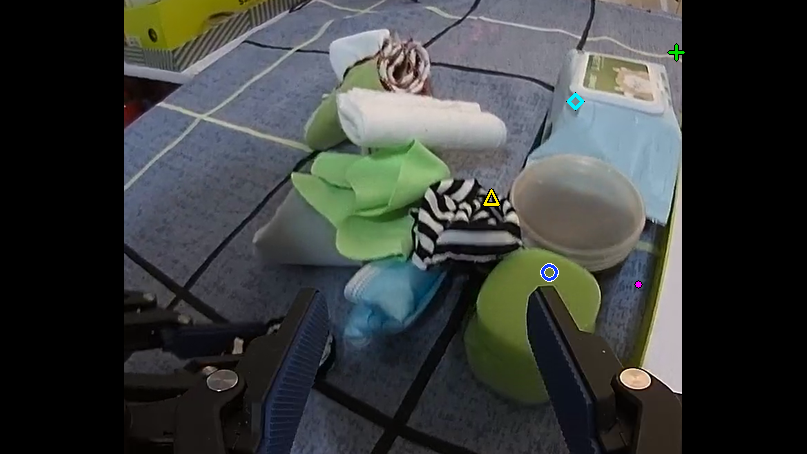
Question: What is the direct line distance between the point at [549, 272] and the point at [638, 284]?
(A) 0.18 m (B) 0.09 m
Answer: B

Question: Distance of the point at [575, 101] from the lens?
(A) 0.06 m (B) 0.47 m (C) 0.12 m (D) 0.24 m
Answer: D

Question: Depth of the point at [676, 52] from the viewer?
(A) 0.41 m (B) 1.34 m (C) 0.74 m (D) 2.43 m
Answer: A

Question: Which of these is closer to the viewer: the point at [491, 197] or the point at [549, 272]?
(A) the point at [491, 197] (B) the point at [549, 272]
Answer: B

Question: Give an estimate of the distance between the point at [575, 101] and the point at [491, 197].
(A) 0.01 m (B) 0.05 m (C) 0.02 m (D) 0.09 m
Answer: D

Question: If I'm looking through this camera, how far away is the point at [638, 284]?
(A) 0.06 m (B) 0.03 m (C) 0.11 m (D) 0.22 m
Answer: D

